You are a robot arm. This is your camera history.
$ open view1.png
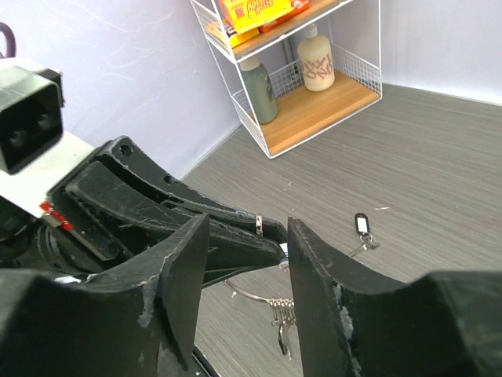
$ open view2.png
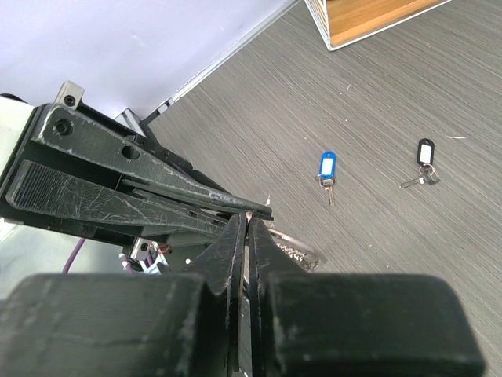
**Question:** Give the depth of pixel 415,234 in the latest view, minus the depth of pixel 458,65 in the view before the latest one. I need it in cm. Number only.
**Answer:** -21.0

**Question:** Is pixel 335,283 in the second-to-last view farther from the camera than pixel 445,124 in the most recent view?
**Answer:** No.

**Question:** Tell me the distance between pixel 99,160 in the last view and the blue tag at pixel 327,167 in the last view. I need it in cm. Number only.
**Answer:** 38.3

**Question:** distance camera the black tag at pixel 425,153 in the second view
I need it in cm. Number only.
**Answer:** 43.8

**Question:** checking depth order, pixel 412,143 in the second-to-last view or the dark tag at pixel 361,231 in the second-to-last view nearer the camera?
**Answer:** dark tag at pixel 361,231 in the second-to-last view

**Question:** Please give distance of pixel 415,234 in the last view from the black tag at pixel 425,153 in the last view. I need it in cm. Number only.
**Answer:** 11.9

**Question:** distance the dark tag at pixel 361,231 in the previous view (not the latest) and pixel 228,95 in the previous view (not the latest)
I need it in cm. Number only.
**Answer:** 52.1

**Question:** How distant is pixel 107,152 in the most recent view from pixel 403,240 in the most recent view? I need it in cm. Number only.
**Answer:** 38.9

